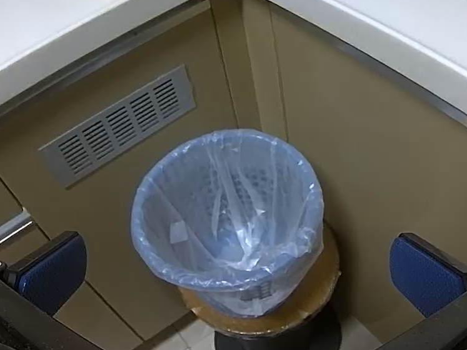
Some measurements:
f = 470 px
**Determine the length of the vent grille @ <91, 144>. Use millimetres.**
229 mm

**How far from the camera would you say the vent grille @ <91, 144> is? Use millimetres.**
607 mm

